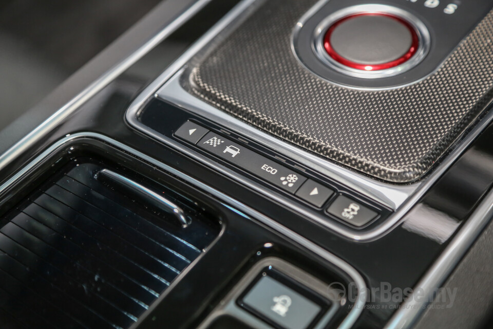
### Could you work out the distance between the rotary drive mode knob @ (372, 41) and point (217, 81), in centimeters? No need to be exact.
8

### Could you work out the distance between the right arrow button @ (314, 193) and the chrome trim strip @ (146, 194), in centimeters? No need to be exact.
7

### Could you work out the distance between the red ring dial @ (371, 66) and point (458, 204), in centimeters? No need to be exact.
8

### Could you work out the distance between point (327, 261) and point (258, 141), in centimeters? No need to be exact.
6

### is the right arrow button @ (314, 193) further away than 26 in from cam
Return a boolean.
False

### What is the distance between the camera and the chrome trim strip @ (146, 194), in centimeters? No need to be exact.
34

